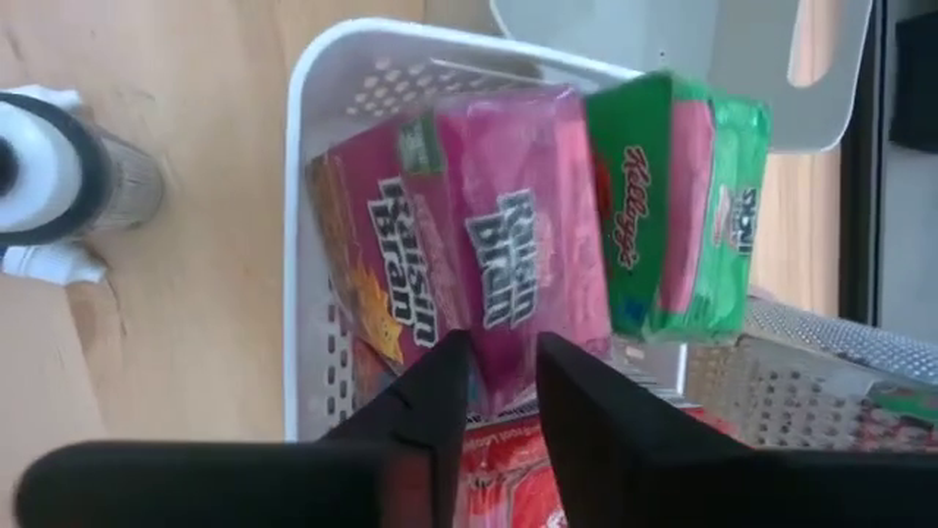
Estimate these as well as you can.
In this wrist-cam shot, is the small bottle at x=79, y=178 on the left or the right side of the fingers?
Going by the photo, left.

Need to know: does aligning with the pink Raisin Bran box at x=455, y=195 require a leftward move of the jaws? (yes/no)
Yes

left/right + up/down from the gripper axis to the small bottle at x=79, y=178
Aligning the claw with the small bottle at x=79, y=178 in the gripper frame takes 10.3 cm to the left and 3.6 cm up.

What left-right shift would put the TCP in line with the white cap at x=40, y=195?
Roughly 10.3 cm to the left for the white cap at x=40, y=195.

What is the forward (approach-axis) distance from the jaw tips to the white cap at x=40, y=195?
Approx. 0.5 cm.

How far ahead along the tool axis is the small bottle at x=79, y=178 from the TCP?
1.8 cm along the approach axis.

